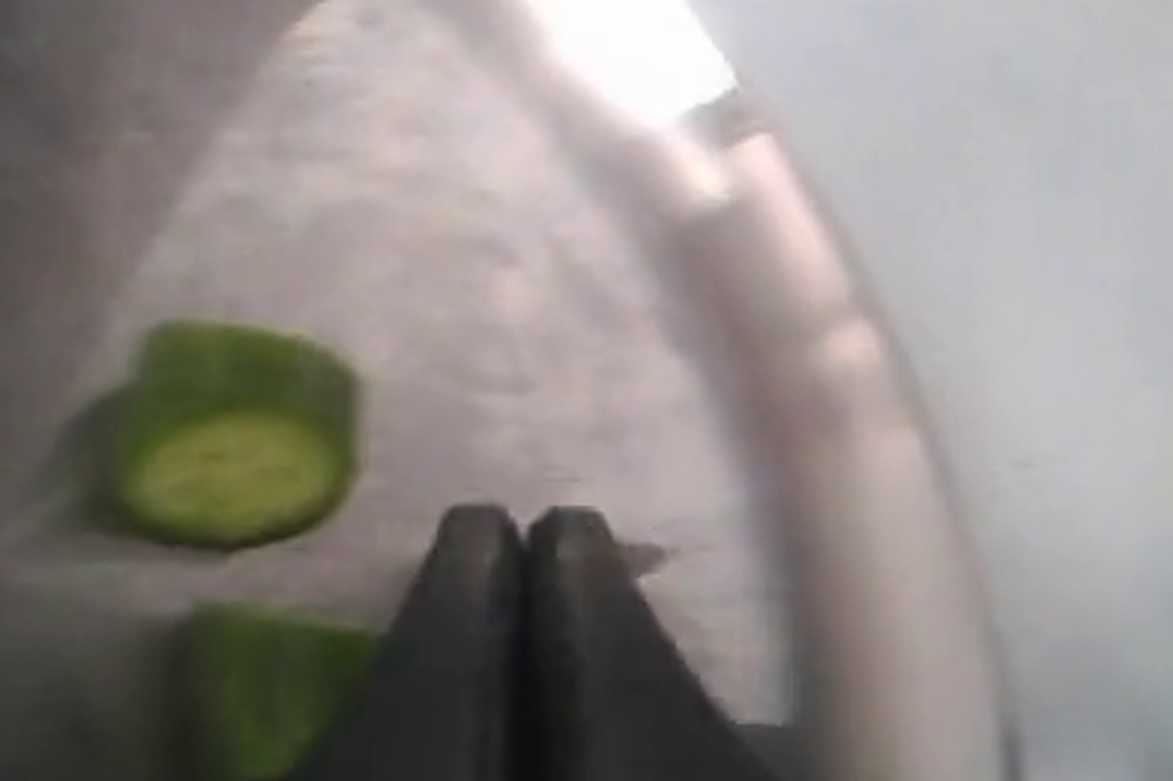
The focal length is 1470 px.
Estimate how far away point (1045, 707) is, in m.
0.218
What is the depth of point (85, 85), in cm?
17.6
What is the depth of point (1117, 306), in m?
0.274
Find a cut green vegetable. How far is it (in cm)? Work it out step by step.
Position in the image: (240, 411)
Endpoints: (121, 432), (354, 442)
Apparent span = √((354 - 121)² + (442 - 432)²) = 233 px
Physical span ≈ 2.4 cm
Depth = focal length × physical span / apparent span = 1470 × 2.4 / 233 = 15.1 cm
